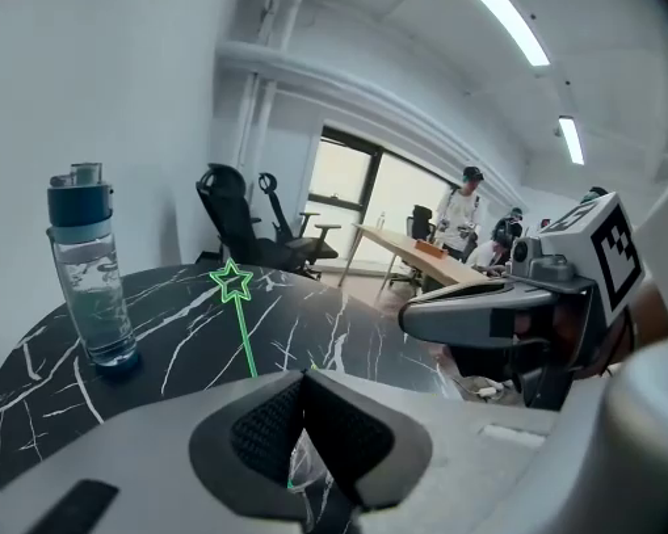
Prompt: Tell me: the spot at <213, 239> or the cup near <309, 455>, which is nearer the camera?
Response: The cup near <309, 455>

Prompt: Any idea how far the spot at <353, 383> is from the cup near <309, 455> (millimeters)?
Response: 176mm

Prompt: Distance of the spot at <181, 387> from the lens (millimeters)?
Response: 187mm

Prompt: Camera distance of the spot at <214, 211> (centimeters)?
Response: 105.5cm

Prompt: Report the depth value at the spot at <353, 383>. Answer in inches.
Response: 3.5in

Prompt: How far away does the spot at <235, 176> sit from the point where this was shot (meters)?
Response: 0.863m

